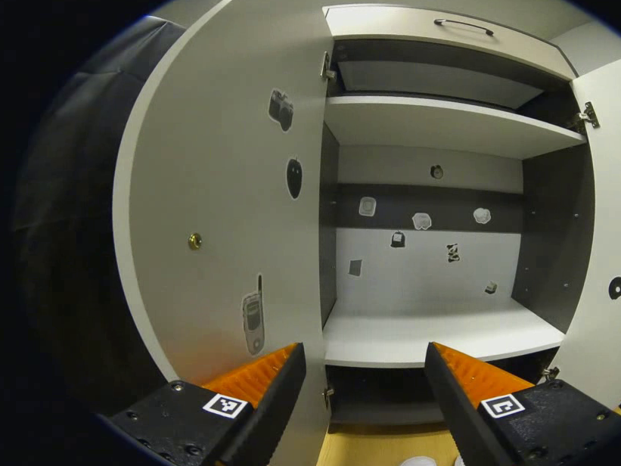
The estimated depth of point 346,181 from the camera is 52.4 centimetres.
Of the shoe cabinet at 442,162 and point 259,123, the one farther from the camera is the shoe cabinet at 442,162.
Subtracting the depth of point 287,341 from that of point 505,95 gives 15.0 centimetres.
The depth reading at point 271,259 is 17.7 centimetres.
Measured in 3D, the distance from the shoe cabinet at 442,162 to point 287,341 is 50.7 centimetres.
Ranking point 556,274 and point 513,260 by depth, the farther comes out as point 513,260.
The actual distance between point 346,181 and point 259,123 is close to 39.9 centimetres.
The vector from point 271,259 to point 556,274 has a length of 51.6 centimetres.
